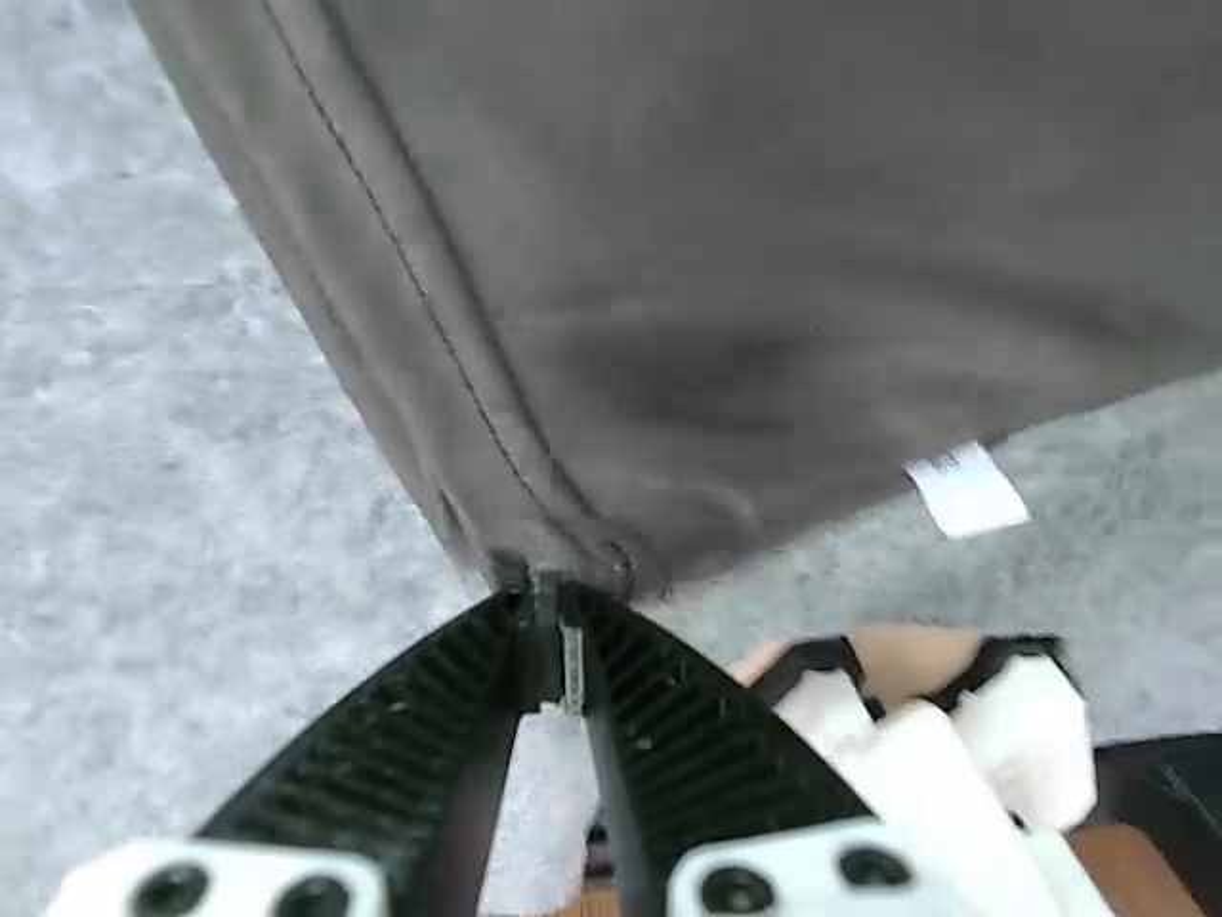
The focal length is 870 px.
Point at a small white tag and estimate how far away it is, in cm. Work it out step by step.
Position in the image: (965, 488)
Opposite edges: (932, 513), (1002, 474)
Span in the image = √((1002 − 932)² + (513 − 474)²) = 80 px
True span ≈ 1.5 cm
Depth = focal length × true span / span in the image = 870 × 1.5 / 80 = 16.3 cm
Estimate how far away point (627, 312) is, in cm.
13.4
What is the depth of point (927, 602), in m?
0.19
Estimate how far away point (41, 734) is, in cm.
17.0
